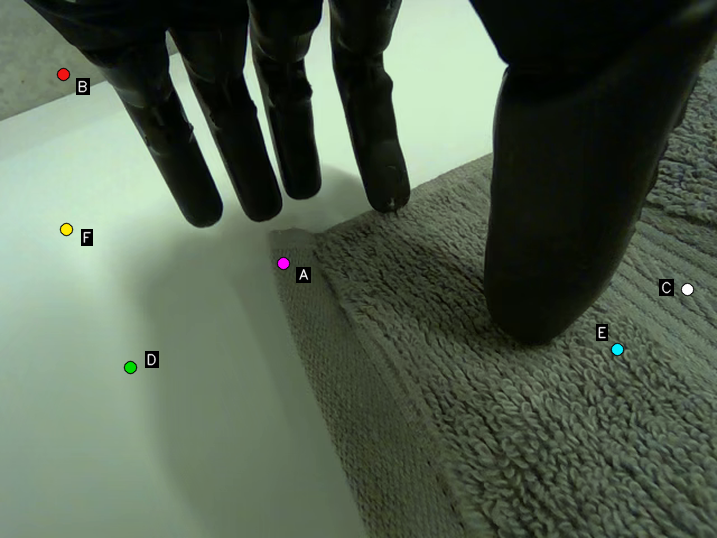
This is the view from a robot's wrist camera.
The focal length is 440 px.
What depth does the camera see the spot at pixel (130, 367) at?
Roughly 7.4 inches.
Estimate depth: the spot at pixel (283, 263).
Roughly 8.2 inches.
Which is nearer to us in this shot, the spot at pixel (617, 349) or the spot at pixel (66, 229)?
The spot at pixel (617, 349).
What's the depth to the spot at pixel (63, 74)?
Roughly 17.3 inches.
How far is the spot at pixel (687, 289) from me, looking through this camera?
Roughly 5.5 inches.
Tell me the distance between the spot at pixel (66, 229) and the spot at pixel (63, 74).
Roughly 10.9 inches.
